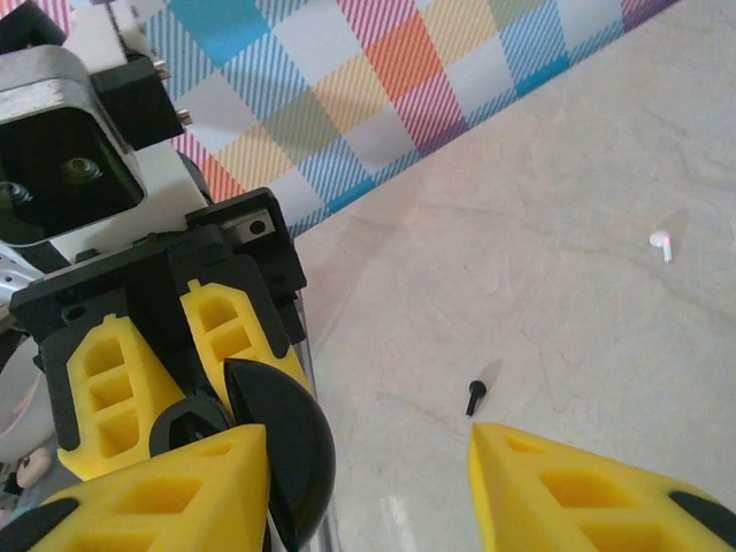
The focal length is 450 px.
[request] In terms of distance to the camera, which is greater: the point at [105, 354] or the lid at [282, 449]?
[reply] The point at [105, 354] is further away.
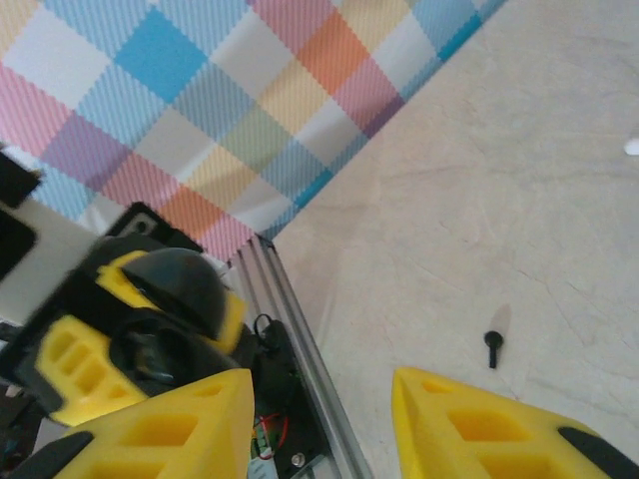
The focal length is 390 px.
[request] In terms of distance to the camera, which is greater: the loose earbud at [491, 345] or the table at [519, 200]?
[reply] The table is further away.
